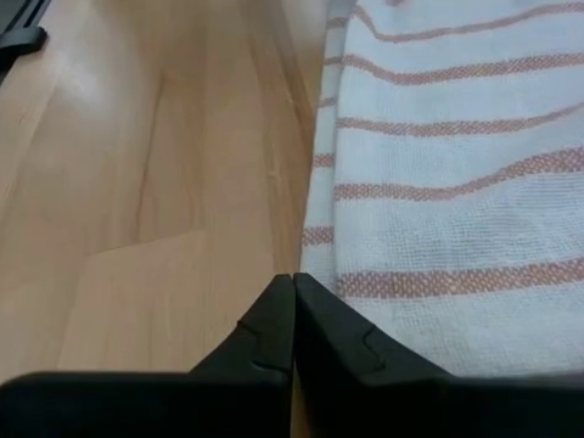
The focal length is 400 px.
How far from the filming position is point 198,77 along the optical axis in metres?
0.194

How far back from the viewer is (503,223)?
0.384 ft

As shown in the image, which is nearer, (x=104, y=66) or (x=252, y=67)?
(x=252, y=67)

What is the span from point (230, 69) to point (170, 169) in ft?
0.221

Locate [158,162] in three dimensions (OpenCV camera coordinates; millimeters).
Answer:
(-57, -24, 162)

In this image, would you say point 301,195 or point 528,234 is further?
point 301,195

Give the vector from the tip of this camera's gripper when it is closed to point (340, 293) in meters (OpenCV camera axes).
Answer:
(0.012, 0.002, 0.001)

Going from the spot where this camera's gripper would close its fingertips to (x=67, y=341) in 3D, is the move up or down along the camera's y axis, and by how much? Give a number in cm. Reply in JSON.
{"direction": "down", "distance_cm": 2.0}

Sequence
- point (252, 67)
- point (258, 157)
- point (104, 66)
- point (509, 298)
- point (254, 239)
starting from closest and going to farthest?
point (509, 298) → point (254, 239) → point (258, 157) → point (252, 67) → point (104, 66)

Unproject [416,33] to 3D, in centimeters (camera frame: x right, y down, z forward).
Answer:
(5.6, -8.4, 18.2)

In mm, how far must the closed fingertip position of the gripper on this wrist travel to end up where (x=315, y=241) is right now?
20

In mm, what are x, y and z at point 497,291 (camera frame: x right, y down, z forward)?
(53, 19, 107)

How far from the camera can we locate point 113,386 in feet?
0.108

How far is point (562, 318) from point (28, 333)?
155 millimetres

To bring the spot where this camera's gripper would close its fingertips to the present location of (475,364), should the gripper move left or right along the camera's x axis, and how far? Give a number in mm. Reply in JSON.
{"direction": "right", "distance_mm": 42}

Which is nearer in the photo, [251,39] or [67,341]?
[67,341]

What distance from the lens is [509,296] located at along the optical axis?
0.348ft

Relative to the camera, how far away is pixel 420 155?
13.8cm

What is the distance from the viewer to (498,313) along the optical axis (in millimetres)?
104

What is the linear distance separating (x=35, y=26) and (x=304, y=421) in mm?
325

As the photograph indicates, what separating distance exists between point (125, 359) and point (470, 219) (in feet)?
0.361

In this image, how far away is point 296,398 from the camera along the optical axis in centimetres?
10.0

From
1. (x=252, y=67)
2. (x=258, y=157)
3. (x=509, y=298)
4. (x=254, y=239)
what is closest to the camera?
(x=509, y=298)

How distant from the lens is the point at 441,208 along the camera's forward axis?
4.86 inches

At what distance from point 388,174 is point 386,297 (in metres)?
0.044

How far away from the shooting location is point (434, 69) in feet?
0.541

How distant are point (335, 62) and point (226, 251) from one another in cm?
10.2
